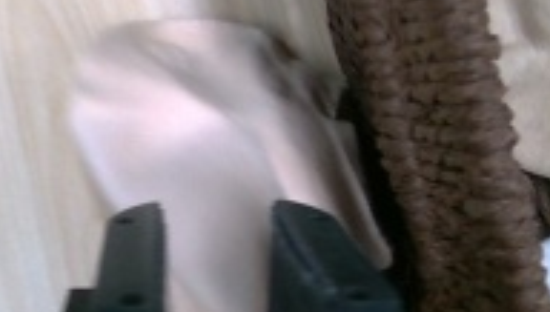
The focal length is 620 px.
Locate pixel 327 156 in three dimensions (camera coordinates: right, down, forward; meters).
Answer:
(0.013, 0.000, 0.170)

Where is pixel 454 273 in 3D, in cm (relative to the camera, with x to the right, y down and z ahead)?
(2.9, 2.0, 11.0)

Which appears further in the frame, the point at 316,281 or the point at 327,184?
the point at 327,184

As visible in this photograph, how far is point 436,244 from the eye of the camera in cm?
11.3

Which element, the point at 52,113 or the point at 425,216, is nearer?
the point at 425,216

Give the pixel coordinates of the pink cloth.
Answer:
(201, 133)

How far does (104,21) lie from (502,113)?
0.141m

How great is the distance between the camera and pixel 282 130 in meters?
0.168

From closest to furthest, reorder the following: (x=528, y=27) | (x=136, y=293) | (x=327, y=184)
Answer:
1. (x=136, y=293)
2. (x=327, y=184)
3. (x=528, y=27)

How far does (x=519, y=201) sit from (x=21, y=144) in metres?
0.156

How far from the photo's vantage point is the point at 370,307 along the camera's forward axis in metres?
0.077

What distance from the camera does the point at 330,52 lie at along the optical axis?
201 millimetres

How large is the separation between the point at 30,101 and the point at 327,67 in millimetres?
95

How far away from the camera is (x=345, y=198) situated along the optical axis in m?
0.169

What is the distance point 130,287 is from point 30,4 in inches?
5.77

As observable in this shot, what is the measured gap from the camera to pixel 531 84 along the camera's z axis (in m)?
0.190

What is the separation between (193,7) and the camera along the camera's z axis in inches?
7.80

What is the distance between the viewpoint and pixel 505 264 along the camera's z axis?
9.2 centimetres
